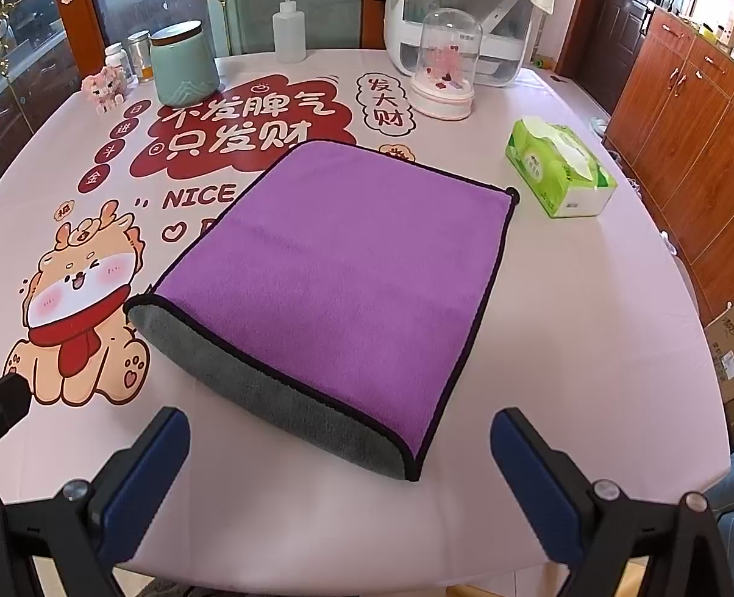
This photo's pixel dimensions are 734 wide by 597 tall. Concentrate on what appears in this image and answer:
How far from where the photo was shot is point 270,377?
0.918 feet

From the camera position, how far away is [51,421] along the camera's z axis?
0.246m

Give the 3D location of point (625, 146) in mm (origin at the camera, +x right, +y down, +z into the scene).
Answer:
(1552, -897, 1690)

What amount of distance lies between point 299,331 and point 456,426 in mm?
155

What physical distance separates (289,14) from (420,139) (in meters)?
0.376

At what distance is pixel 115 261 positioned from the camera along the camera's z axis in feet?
1.140

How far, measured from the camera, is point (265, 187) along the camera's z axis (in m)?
0.410

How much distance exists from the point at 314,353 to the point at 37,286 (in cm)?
36.0

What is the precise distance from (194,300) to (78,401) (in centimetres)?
15.5

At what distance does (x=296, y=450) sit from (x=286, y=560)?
8.9 centimetres

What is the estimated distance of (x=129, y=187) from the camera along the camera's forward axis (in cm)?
41.2

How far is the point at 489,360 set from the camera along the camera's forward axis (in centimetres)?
31.9

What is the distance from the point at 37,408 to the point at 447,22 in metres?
0.690

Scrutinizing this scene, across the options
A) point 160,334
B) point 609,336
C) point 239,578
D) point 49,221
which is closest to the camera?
point 239,578

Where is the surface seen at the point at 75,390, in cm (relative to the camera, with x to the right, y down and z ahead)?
(-27.6, 8.8, 26.7)

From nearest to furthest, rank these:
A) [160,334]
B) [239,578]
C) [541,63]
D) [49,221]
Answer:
[239,578] → [160,334] → [49,221] → [541,63]

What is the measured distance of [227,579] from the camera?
20.6 cm

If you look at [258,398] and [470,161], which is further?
[470,161]

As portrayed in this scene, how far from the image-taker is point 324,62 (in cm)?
62.4

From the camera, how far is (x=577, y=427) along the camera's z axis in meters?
0.288

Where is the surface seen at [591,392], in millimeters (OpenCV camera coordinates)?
(219, 89, 306)

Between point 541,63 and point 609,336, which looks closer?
point 609,336
